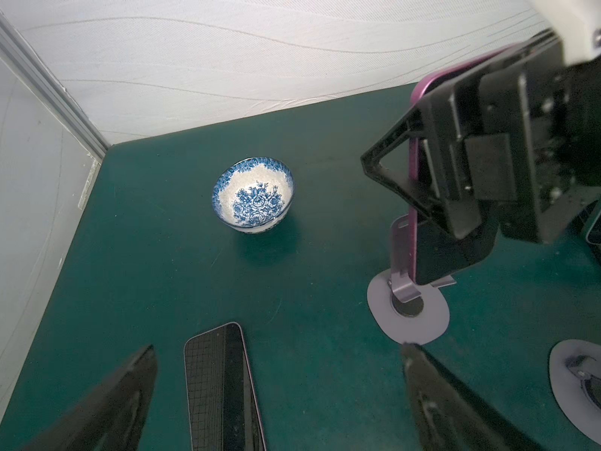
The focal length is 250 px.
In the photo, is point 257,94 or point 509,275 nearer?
point 509,275

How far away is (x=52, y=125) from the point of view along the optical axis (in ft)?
1.412

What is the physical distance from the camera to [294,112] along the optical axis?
0.518 metres

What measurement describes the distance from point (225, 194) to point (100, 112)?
367mm

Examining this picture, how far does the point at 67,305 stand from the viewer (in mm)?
340

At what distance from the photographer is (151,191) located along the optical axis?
1.442 feet

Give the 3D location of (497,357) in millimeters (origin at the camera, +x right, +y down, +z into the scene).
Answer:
(198, 125, 279)

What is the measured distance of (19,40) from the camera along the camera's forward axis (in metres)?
0.357

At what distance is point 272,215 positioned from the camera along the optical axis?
0.377 m

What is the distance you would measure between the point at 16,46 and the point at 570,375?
0.821 m

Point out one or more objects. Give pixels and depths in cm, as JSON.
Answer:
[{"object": "bowl", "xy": [253, 195], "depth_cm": 39.5}, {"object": "purple stand", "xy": [408, 312], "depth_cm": 30.1}, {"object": "counter", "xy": [312, 136], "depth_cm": 47.5}, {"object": "pink-edged phone", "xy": [437, 250], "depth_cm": 19.5}]

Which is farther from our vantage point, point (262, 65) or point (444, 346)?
point (262, 65)

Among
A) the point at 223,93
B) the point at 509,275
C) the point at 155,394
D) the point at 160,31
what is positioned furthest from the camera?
the point at 223,93

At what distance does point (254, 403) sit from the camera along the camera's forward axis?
265 millimetres

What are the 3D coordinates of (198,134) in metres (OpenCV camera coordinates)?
(-0.218, -0.180, 0.511)

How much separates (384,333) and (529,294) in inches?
6.53

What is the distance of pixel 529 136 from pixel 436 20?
505mm

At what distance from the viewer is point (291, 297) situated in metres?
0.324
